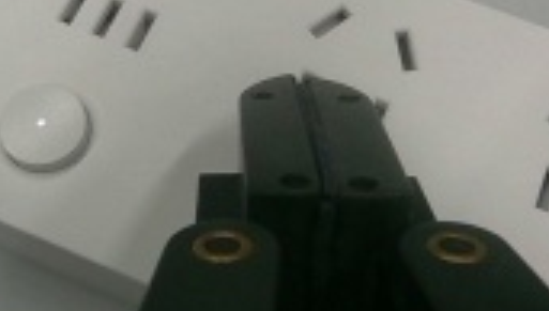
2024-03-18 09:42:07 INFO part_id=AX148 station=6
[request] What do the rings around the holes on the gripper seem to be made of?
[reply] Brass-coloured metal
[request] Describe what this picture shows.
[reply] A dark gripper with its two jaws close together is held over a white panel that has narrow slots and a round white knob or dome on it.
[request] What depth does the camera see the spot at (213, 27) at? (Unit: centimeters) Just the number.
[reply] 12.0
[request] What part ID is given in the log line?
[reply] AX148
